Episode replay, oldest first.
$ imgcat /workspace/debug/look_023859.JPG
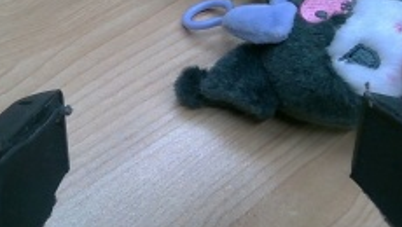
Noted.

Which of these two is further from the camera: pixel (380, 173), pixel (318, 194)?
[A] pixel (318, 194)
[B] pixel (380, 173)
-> A
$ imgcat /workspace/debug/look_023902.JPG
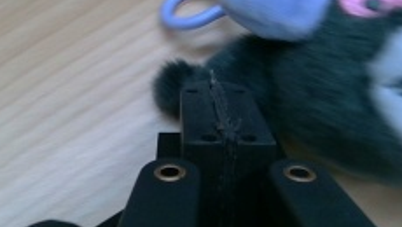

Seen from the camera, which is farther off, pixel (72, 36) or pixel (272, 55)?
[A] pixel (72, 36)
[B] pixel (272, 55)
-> A
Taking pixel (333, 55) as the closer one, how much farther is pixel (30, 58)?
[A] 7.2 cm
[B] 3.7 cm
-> B
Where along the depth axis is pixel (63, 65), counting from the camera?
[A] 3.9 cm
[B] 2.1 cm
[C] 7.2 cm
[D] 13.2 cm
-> D
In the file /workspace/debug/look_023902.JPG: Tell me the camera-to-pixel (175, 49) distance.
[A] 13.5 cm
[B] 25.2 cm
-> A
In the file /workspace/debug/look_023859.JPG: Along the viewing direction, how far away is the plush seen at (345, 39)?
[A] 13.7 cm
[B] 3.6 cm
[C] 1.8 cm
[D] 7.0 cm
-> A
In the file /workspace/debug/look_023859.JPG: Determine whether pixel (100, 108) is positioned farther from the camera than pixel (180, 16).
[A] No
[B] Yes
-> A
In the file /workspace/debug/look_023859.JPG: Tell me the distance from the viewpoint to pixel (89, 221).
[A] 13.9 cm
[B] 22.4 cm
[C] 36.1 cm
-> A
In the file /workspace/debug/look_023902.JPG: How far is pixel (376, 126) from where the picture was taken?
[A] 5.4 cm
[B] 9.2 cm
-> B
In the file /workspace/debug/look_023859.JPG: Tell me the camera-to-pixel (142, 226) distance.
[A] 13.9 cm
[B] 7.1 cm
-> A
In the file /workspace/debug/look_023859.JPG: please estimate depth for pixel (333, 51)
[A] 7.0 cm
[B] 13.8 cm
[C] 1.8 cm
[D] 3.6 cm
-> B
